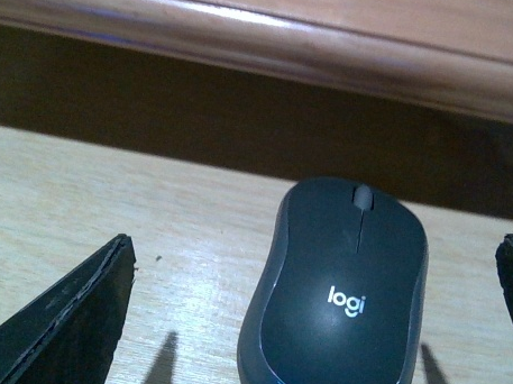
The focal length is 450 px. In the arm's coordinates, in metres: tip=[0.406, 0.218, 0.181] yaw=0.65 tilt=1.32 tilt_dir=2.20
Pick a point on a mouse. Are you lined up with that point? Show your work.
Mouse: at (337, 309)
Going straight down, the gripper lands at: (286, 333)
Gap right in the image: about 0.015 m
Gap up in the image: about 0.008 m
Image right, in the arm's axes = (cos(yaw), sin(yaw)) = (cos(0.65), sin(0.65)) = (0.796, 0.605)
Image up, in the arm's axes = (-sin(yaw), cos(yaw)) = (-0.605, 0.796)
Move = gap right * image right + gap up * image up = 0.015 * (0.796, 0.605) + 0.008 * (-0.605, 0.796) = (0.007, 0.015) m
Target = tip + move = (0.406, 0.218) + (0.007, 0.015) = (0.413, 0.233) m
Length of the move = sqrt(0.007^2 + 0.015^2) = 0.017 m
Lined up (within 0.02 m)? 0.017 < 0.02, so yes
